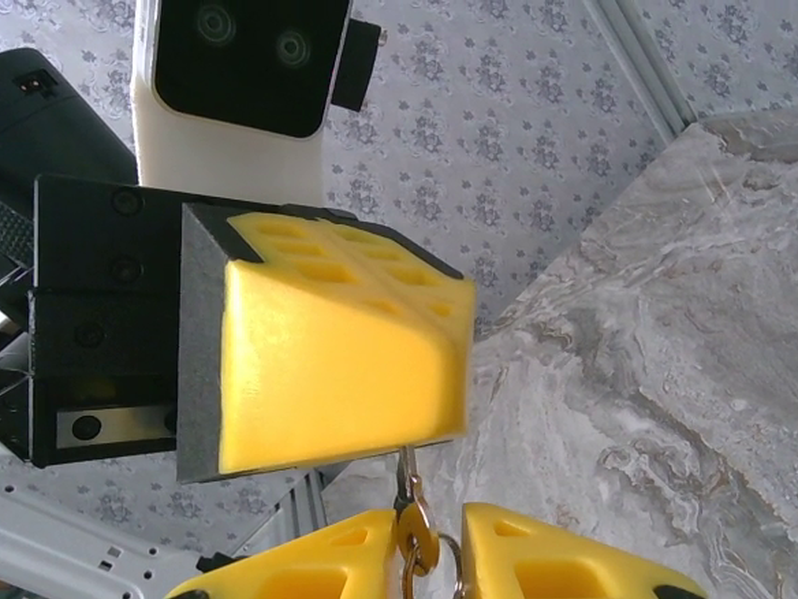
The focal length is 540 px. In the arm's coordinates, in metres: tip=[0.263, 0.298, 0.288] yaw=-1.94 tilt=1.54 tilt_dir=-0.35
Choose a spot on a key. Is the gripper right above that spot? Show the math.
Key: pixel (417, 527)
Where the gripper would land: (430, 531)
Error right in the image ≈ 0.001 m
Error up in the image ≈ -0.004 m
Image right, in the arm's axes = (cos(yaw), sin(yaw)) = (cos(-1.94), sin(-1.94)) = (-0.361, -0.933)
Image up, in the arm's axes = (-sin(yaw), cos(yaw)) = (0.933, -0.361)
Move = error right × image right + error up × image up = 0.001 × (-0.361, -0.933) + (-0.004) × (0.933, -0.361) = (-0.004, 0.001) m
Goal = tip + move = (0.263, 0.298) + (-0.004, 0.001) = (0.259, 0.299) m
Length of the move = √((-0.004)² + 0.001²) = 0.004 m
Lined up (within 0.02 m)? 0.004 < 0.02, so yes
